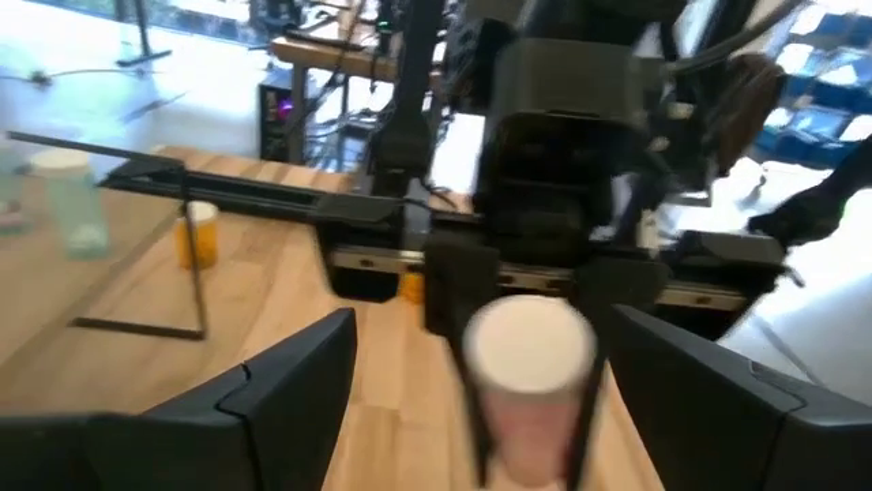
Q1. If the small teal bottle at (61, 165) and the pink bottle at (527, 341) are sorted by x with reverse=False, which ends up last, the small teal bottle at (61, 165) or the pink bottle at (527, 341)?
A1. the pink bottle

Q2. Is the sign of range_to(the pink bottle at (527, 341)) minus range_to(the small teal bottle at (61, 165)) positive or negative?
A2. negative

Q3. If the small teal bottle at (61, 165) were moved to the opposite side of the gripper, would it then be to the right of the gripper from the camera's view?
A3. yes

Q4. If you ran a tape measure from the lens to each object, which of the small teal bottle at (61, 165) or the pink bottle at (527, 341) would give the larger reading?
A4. the small teal bottle

